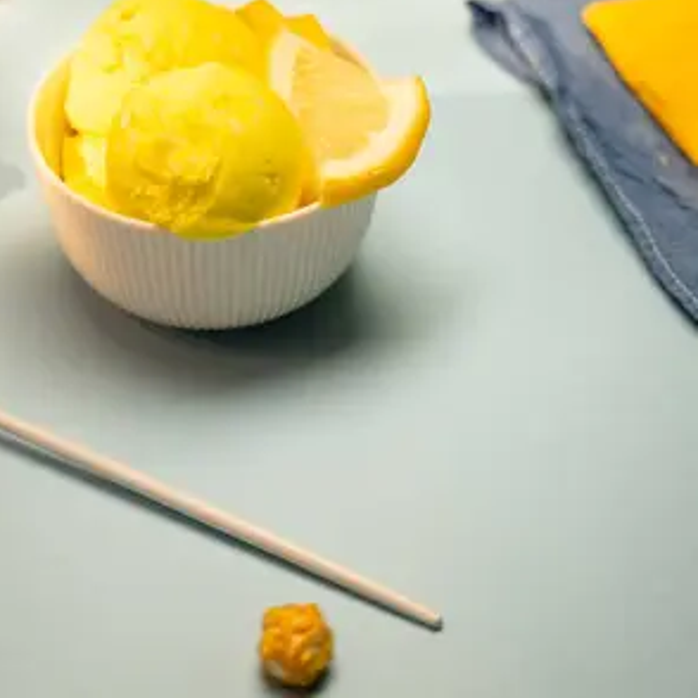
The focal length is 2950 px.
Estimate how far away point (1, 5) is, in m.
0.941
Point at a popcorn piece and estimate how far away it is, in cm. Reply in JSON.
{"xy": [295, 644], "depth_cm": 70.7}
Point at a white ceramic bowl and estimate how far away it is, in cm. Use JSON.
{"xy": [183, 262], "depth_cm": 77.0}
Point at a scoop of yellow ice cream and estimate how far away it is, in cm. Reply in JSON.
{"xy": [205, 153], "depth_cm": 75.4}
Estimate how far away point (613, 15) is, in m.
0.875
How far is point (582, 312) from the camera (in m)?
0.811
